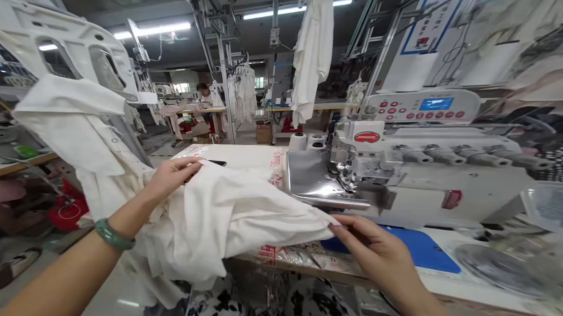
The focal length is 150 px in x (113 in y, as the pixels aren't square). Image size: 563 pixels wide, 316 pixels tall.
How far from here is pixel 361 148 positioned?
10.37 inches

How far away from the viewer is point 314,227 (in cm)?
25.1

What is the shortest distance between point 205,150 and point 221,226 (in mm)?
522

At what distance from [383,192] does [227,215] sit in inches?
10.60

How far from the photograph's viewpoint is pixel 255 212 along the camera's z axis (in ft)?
0.785

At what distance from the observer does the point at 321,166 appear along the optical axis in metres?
0.387

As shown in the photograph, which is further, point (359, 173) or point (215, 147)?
point (215, 147)

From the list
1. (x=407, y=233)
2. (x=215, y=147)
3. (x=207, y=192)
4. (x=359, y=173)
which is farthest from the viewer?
(x=215, y=147)

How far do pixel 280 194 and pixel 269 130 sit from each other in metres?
2.448

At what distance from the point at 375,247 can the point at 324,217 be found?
0.061 meters

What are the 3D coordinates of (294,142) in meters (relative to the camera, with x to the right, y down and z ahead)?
(0.040, -0.077, 0.604)

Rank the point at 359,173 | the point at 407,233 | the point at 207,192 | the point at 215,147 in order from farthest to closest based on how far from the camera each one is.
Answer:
the point at 215,147 > the point at 407,233 > the point at 359,173 > the point at 207,192

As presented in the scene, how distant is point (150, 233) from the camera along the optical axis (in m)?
0.260

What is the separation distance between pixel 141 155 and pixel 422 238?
0.867 metres

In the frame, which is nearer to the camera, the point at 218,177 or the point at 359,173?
the point at 218,177

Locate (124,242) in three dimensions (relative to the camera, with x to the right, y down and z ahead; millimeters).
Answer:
(-211, 157, 166)

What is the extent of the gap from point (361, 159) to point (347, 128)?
72 mm

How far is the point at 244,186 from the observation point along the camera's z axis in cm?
21.6

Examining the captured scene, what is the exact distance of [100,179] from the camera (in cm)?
19.1

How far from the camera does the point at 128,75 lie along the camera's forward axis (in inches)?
7.11

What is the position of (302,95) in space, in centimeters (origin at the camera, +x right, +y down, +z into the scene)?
(11.9, -51.3, 99.7)

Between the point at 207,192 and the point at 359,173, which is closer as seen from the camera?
the point at 207,192

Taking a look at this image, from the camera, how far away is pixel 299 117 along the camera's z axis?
4.032 feet
